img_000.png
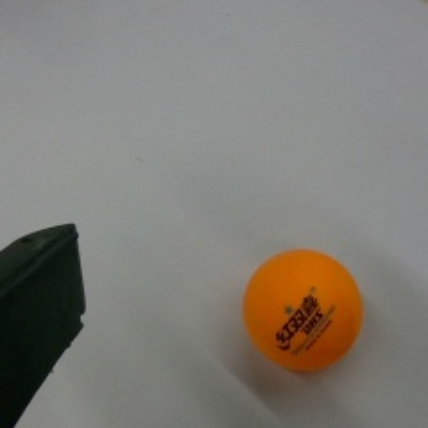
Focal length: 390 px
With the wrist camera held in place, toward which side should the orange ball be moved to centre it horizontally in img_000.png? left
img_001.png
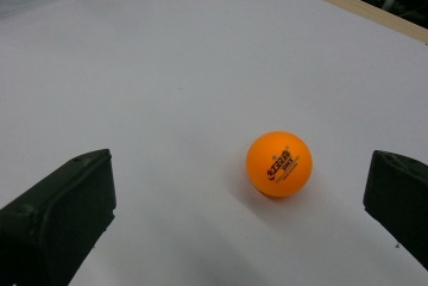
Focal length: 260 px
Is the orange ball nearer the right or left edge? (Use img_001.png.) right
